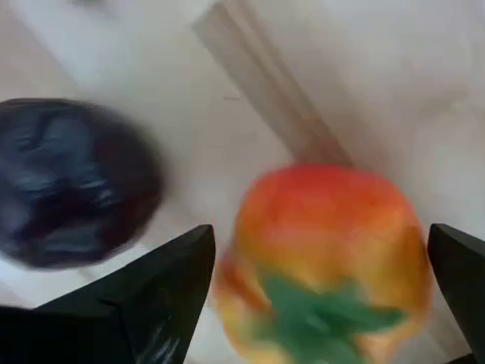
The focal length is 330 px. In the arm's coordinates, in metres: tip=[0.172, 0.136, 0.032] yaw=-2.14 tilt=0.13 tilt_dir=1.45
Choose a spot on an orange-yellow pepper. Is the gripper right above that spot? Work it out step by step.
Orange-yellow pepper: at (324, 257)
Spot straight below the gripper: (323, 238)
Offset right in the image ≈ 0.000 m
Offset up in the image ≈ 0.000 m
Image right, in the arm's axes = (cos(yaw), sin(yaw)) = (cos(-2.14), sin(-2.14)) = (-0.539, -0.842)
Image up, in the arm's axes = (-sin(yaw), cos(yaw)) = (0.842, -0.539)
Move = offset right * image right + offset up * image up = 0.000 * (-0.539, -0.842) + 0.000 * (0.842, -0.539) = (0.000, 0.000) m
Target = tip + move = (0.172, 0.136) + (0.000, 0.000) = (0.172, 0.136) m
Distance to move = sqrt(0.000^2 + 0.000^2) = 0.000 m
Lined up (within 0.02 m)? 0.000 < 0.02, so yes
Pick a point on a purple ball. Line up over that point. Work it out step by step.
Purple ball: at (56, 177)
Spot straight below the gripper: (323, 238)
Offset right in the image ≈ -0.081 m
Offset up in the image ≈ 0.023 m
Image right, in the arm's axes = (cos(yaw), sin(yaw)) = (cos(-2.14), sin(-2.14)) = (-0.539, -0.842)
Image up, in the arm's axes = (-sin(yaw), cos(yaw)) = (0.842, -0.539)
Move = offset right * image right + offset up * image up = -0.081 * (-0.539, -0.842) + 0.023 * (0.842, -0.539) = (0.063, 0.056) m
Target = tip + move = (0.172, 0.136) + (0.063, 0.056) = (0.235, 0.192) m
Distance to move = sqrt(0.063^2 + 0.056^2) = 0.084 m
Lined up to begin with (within 0.02 m)? 0.084 >= 0.02, so no
